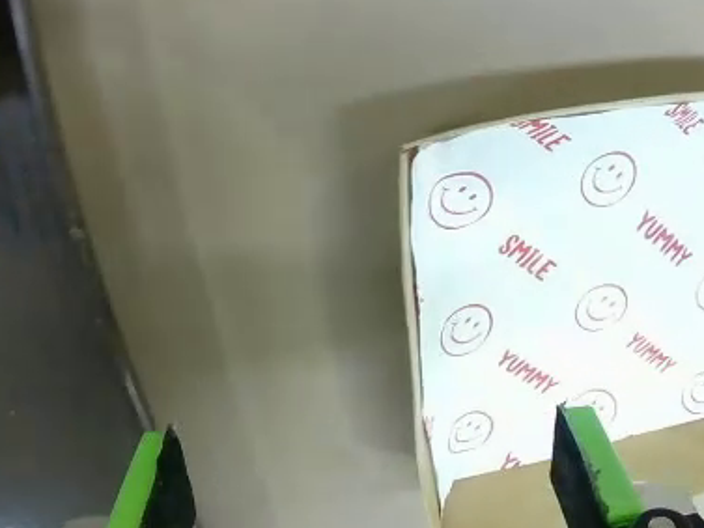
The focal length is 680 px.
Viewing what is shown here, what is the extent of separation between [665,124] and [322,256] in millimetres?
107

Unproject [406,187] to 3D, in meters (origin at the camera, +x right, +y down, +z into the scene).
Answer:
(0.012, -0.017, 0.153)

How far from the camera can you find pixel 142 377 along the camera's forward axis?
0.21 metres

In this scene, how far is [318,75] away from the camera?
170 mm

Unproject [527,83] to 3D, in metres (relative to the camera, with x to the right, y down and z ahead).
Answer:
(0.048, -0.049, 0.175)

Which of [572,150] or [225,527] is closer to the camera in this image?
[572,150]

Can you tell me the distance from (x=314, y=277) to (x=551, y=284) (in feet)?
0.24

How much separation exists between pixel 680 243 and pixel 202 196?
0.15 m

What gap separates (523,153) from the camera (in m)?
0.18

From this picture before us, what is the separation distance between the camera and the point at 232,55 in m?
0.17

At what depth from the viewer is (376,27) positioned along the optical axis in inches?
6.51

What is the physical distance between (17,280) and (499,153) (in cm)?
14.2

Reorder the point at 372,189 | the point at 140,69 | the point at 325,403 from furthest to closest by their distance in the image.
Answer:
the point at 325,403 > the point at 372,189 > the point at 140,69

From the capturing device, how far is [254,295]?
0.20 meters

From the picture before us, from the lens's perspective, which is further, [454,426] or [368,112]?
[454,426]

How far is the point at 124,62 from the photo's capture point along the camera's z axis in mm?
164

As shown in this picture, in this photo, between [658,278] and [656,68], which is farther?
[658,278]

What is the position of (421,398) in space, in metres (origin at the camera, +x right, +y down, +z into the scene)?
(0.019, 0.037, 0.185)

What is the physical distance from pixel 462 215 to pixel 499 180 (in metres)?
0.01

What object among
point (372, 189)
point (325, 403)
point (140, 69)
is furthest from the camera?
point (325, 403)

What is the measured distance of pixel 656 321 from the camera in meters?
0.21

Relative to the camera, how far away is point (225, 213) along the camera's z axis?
7.27 inches

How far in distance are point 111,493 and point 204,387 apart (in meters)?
0.06
